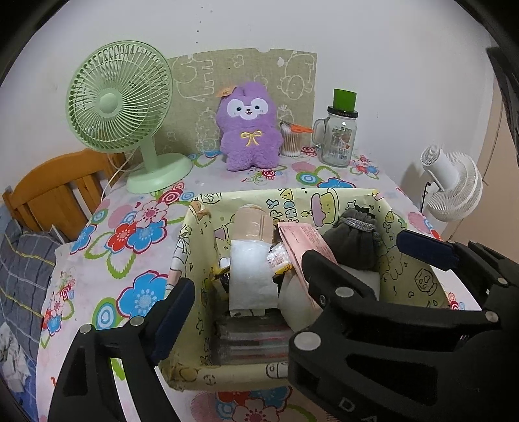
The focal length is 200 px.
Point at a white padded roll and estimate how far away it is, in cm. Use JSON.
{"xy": [249, 272], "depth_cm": 14.7}
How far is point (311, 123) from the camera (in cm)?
49.7
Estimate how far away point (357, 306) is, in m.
0.061
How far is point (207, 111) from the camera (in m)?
0.441
